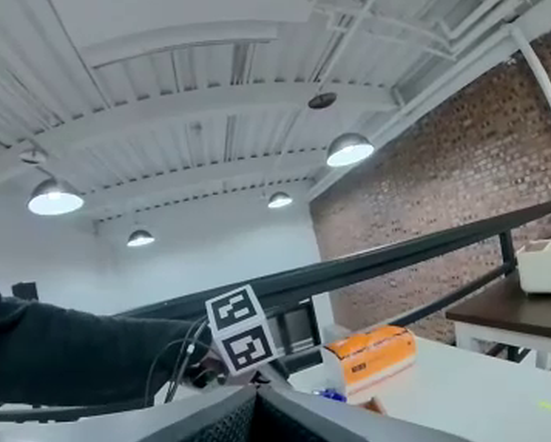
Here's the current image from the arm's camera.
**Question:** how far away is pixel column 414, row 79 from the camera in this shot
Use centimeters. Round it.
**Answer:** 365

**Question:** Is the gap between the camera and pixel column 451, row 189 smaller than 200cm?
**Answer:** no

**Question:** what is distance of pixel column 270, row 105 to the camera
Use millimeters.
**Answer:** 3277

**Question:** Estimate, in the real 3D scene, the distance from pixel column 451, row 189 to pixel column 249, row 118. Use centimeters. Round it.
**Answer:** 358

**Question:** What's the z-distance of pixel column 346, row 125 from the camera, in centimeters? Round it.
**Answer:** 512

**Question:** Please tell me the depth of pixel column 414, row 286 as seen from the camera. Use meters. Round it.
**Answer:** 4.32

